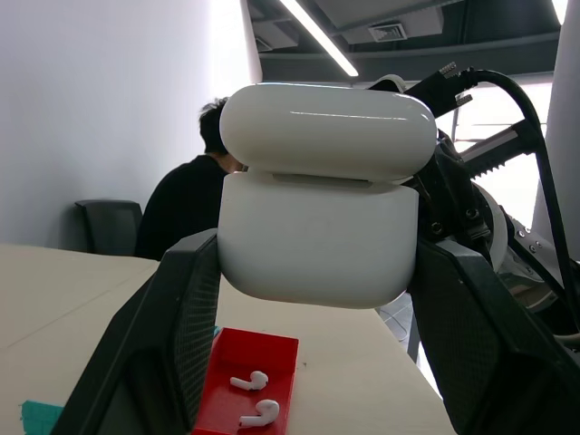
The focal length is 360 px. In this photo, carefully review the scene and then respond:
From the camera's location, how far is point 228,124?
0.08m

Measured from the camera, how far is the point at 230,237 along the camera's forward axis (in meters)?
0.09

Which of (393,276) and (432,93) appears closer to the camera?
(393,276)

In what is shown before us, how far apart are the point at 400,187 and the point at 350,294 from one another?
29 millimetres

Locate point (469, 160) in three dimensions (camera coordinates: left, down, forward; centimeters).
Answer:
(-7.6, -2.5, 14.8)

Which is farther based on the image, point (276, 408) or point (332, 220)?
point (276, 408)

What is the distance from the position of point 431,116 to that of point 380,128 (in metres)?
0.01

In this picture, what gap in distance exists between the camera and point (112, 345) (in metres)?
0.06

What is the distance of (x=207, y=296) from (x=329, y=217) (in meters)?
0.04

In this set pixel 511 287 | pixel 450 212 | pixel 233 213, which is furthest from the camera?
pixel 511 287

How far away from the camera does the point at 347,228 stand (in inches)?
3.44

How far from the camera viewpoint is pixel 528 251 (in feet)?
0.71

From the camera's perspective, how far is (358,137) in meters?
0.08

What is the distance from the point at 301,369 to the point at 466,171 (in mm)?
299

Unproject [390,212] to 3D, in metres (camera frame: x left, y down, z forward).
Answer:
(-0.025, -0.002, 0.086)

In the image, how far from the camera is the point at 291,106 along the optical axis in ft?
0.26

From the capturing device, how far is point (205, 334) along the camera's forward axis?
7.8cm

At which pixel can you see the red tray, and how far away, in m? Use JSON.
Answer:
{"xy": [273, 348], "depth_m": 0.332}
